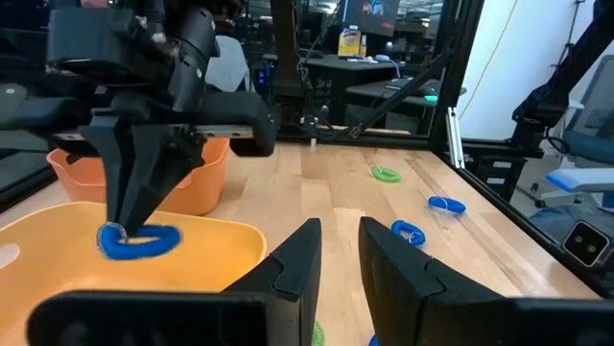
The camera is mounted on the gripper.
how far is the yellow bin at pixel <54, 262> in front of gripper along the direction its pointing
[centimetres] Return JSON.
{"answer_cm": 13.4}

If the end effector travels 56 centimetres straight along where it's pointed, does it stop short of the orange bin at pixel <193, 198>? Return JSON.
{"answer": false}

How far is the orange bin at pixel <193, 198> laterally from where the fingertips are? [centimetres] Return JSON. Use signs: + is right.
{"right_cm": -16.2}

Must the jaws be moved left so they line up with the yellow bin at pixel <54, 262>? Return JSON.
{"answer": true}

